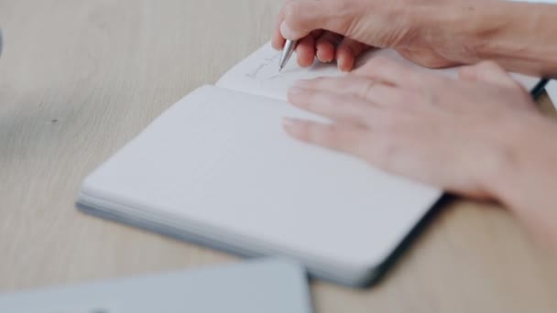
> What's the distance to the open notebook from the camera position?
(A) 56.4 centimetres
(B) 27.1 centimetres
(C) 39.1 centimetres
(D) 18.8 centimetres
A
> What's the distance to the spot at x=79, y=257 from the camera position?
(A) 54.9 centimetres
(B) 107.8 centimetres
A
> What's the distance to the spot at x=420, y=16 from the camera position?
(A) 71.2 centimetres
(B) 45.6 centimetres
A
> What's the distance to the spot at x=367, y=214 from the camera position?
(A) 83.9 centimetres
(B) 21.8 centimetres
(C) 53.5 centimetres
(D) 34.1 centimetres
C
> What's the distance to the spot at x=172, y=177 from the camera position?
(A) 16.1 centimetres
(B) 30.3 centimetres
(C) 57.2 centimetres
(D) 107.8 centimetres
C
> What's the spatial distance between the open notebook located at x=257, y=180 and the spot at x=420, y=16?
(A) 22.7 centimetres
(B) 32.7 centimetres
A
